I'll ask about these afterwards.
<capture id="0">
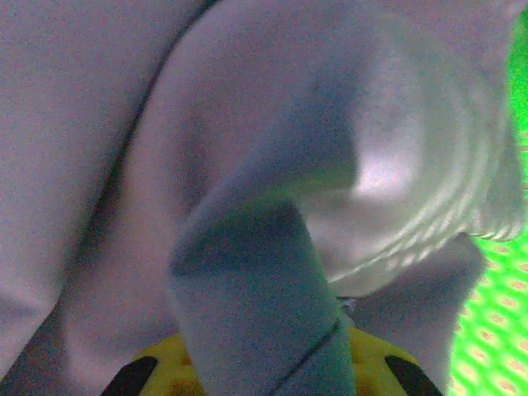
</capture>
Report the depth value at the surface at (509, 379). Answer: 16.8 cm
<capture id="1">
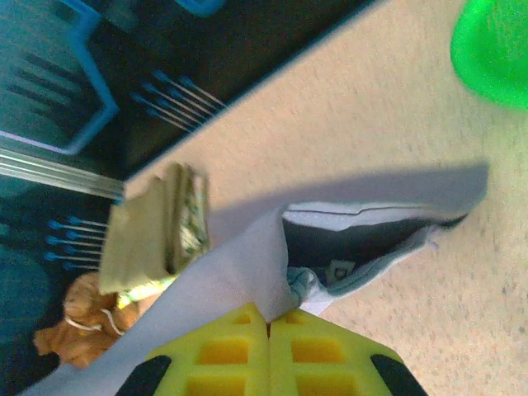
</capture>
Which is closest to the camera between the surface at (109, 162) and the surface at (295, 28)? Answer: the surface at (295, 28)
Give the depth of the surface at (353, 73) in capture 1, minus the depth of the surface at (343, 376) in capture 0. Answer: 37.6 cm
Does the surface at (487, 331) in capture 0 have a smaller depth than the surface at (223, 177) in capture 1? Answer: yes
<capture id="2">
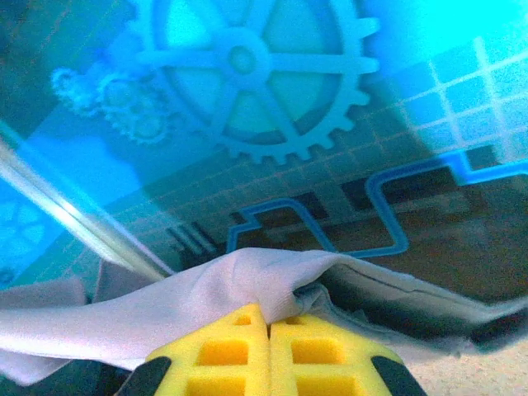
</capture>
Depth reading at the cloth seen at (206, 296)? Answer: 11.6 cm
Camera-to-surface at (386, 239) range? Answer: 47.1 cm
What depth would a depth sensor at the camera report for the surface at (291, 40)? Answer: 32.4 cm
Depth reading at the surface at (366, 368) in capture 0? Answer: 5.9 cm
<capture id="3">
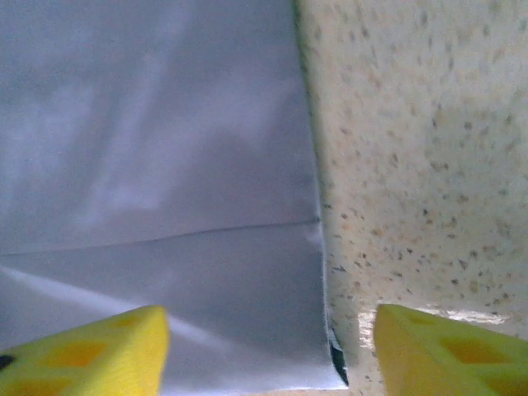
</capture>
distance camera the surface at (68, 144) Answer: 21.5 cm
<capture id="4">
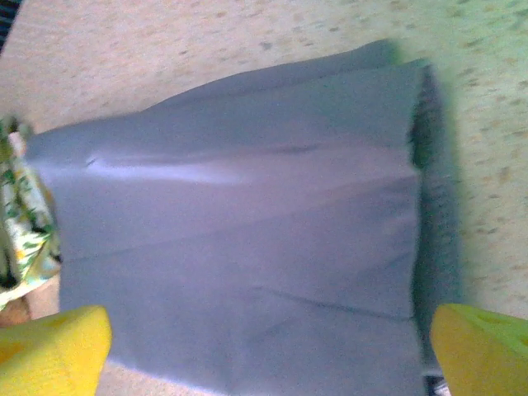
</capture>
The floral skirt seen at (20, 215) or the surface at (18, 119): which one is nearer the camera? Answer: the floral skirt seen at (20, 215)
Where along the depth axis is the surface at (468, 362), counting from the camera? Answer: 7.8 cm
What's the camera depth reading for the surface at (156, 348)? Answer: 28.4 cm
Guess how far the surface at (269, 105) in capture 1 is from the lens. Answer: 53.0 cm
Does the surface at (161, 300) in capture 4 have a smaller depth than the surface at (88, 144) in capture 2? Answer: yes
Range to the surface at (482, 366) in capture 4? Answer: 7.3 cm
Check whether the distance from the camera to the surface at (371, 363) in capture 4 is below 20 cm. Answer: yes
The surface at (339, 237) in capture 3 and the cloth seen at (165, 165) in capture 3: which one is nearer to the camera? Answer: the surface at (339, 237) in capture 3
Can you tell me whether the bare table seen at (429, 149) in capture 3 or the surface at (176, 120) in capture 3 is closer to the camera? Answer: the bare table seen at (429, 149) in capture 3
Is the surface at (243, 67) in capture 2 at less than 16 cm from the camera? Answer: no
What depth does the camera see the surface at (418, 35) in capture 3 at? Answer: 10.7 cm
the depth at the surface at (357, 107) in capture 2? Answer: 34.8 cm
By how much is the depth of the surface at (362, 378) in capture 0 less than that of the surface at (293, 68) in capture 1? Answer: 45.4 cm
